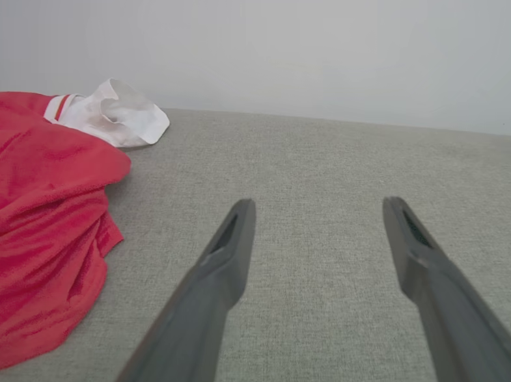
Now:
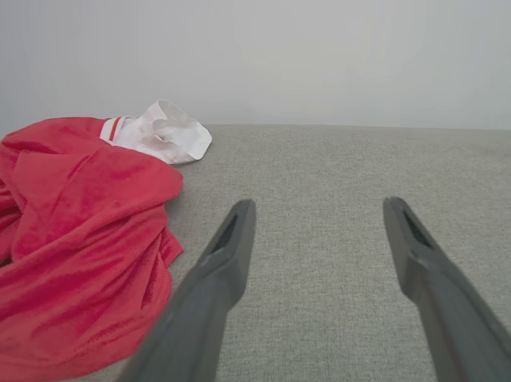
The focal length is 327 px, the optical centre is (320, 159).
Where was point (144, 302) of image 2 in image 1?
[72, 292]
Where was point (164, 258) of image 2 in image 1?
[100, 246]
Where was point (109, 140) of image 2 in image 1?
[54, 118]
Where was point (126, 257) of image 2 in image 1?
[55, 244]
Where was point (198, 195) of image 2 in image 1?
[147, 181]
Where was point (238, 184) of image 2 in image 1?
[192, 172]
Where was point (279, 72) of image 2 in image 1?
[249, 59]
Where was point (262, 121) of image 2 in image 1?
[229, 110]
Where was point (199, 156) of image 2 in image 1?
[153, 141]
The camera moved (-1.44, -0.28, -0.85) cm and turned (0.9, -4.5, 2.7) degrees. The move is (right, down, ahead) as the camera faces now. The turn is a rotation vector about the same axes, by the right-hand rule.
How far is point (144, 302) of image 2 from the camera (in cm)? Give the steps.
Same point in image 1: (72, 292)
Lens distortion: too large to triangulate
Depth ≈ 20.5 cm
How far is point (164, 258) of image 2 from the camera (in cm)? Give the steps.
Same point in image 1: (100, 246)
Lens distortion: small
Without the rotation = (100, 246) rotated by (-0.9, 4.5, -2.7) degrees = (139, 257)
Shift in x = 139 − 164 = -25 px
Pixels from centre = 139 − 320 = -181 px
Depth = (focal length × move right − pixels from centre × move ahead) / shift = (327 × (-1.44) − (-181) × (-0.85)) / (-25) = (-470.88 − 153.85) / (-25) = -624.73 / (-25) = 25.0 cm
